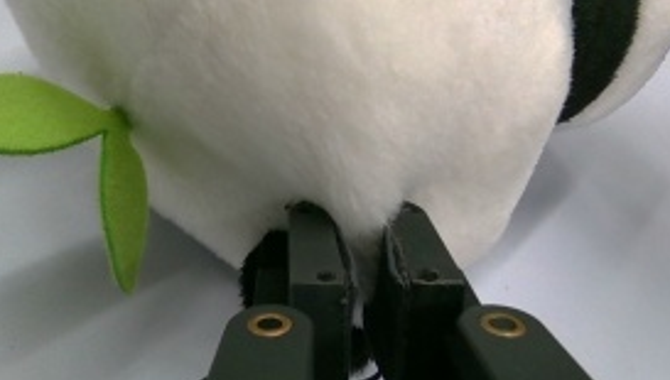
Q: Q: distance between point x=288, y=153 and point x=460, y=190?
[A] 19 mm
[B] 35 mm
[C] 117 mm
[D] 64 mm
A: [B] 35 mm
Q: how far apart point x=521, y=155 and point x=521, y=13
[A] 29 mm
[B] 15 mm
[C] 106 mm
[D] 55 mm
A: [A] 29 mm
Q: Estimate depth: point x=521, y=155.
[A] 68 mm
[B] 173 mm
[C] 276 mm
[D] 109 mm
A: [D] 109 mm
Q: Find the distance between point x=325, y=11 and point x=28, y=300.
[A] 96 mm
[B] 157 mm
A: [A] 96 mm
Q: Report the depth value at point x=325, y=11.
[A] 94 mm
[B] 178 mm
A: [A] 94 mm
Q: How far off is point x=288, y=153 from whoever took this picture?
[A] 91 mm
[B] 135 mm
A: [A] 91 mm
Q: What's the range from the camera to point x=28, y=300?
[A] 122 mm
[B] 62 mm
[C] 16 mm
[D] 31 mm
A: [A] 122 mm
